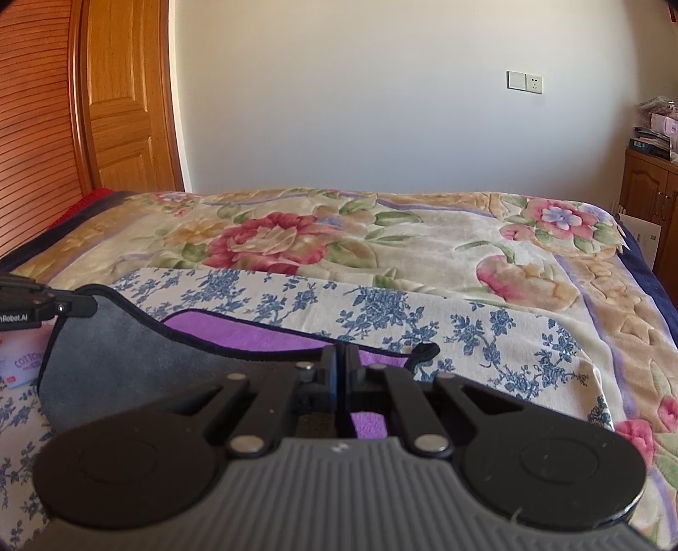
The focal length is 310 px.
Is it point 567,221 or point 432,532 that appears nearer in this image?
point 432,532

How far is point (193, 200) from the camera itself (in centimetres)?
89.2

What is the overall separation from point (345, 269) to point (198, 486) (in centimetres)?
44.9

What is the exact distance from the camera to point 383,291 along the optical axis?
0.36 meters

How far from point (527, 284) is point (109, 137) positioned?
1.82m

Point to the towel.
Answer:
(115, 360)

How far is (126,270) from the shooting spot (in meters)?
0.51

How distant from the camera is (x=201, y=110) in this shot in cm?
155.9

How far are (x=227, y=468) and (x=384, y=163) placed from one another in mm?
1532

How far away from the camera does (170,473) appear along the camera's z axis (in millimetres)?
43

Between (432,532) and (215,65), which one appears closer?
(432,532)

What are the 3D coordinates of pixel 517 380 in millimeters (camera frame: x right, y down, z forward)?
(158, 92, 238)

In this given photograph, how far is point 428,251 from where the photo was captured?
512 mm

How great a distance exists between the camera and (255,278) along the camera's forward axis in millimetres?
420

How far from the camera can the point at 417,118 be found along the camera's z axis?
50.62 inches

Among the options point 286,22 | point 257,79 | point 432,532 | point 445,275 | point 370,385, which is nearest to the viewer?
point 432,532

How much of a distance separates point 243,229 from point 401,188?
3.337ft

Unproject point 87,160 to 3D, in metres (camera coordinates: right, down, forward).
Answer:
(-0.822, -0.380, 0.715)
